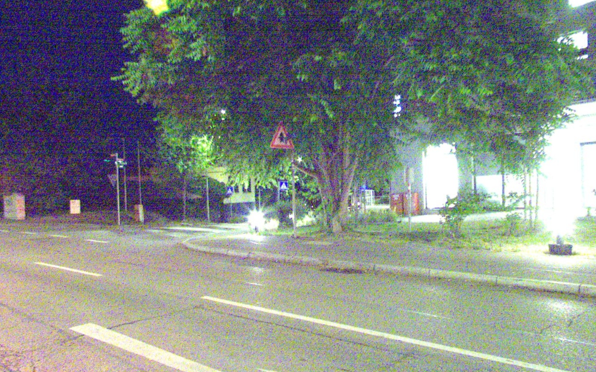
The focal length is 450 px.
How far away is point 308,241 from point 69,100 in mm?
24276

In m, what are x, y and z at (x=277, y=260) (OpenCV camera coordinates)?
(-0.45, 1.60, 9.76)

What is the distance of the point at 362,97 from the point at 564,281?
597cm

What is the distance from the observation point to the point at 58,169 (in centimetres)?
2902

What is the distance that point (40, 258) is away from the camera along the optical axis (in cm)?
1091

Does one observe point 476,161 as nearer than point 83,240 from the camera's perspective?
Yes

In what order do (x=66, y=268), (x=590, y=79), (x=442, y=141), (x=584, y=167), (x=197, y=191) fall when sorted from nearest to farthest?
(x=590, y=79), (x=66, y=268), (x=442, y=141), (x=584, y=167), (x=197, y=191)

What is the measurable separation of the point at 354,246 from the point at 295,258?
1.69m

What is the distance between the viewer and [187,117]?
12.1m

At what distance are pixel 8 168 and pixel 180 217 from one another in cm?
1336

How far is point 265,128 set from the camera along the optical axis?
14.7m

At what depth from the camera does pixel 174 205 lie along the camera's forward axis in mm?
38269

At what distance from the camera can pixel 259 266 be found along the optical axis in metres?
9.16

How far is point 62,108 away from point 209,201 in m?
13.9

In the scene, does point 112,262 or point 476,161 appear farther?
point 476,161

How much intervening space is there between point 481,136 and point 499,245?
4241mm

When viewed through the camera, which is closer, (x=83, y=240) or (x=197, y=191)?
(x=83, y=240)

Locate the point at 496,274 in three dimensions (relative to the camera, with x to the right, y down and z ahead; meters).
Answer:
(3.16, 1.37, 7.07)

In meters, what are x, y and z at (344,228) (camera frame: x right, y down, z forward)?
(1.36, 1.22, 13.04)

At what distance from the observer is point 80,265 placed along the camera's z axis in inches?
377

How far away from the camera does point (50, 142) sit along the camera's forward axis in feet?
99.9

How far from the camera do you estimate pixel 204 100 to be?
39.7 ft

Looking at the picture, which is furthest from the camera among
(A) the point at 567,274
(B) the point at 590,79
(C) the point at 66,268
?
(C) the point at 66,268
